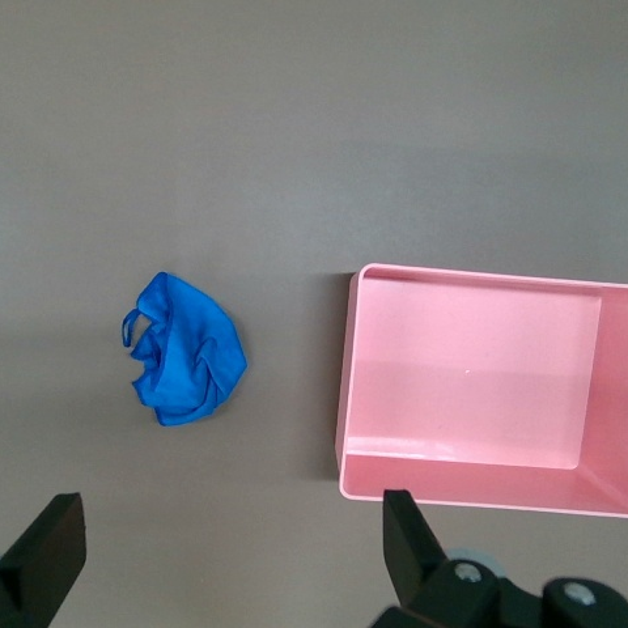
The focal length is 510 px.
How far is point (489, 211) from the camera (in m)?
0.59
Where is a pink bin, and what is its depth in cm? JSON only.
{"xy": [497, 391], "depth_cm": 61.0}
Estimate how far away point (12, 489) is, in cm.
62.3
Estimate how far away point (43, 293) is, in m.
0.60
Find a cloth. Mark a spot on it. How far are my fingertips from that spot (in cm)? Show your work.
Where the fingertips would meet: at (233, 500), depth ≈ 16.4 cm
Cloth: at (190, 352), depth ≈ 57.7 cm
Ahead = object depth - fingertip depth = 57.7 - 16.4 = 41.3 cm
Right of the fingertips ≈ -7.7 cm
Down from the fingertips ≈ -1.8 cm
Distance = √(ahead² + right² + down²) = √(41.3² + (-7.7)² + (-1.8)²) = 42.1 cm
